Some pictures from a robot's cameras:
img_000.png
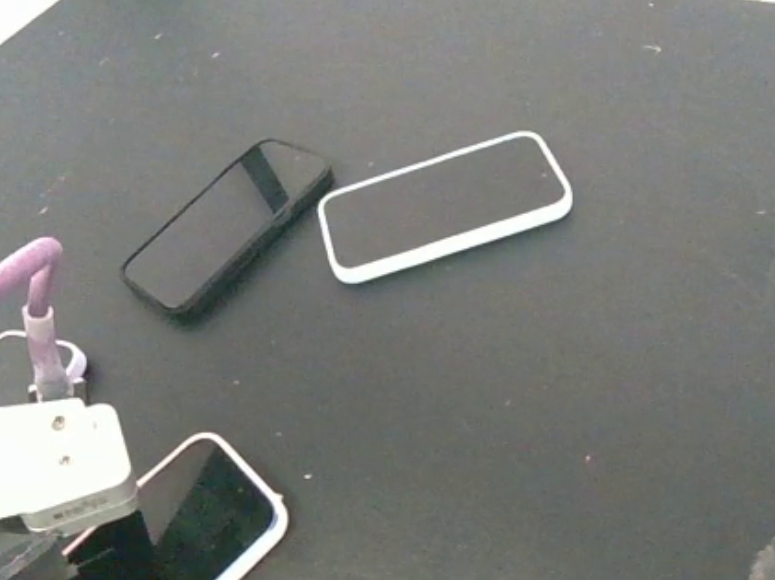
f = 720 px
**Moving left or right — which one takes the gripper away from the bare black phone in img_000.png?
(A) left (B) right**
B

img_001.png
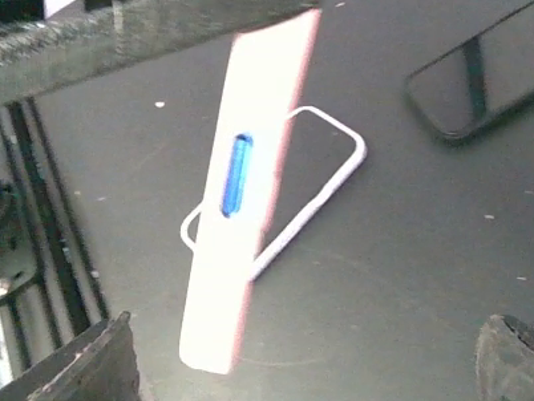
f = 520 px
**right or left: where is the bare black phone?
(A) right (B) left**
A

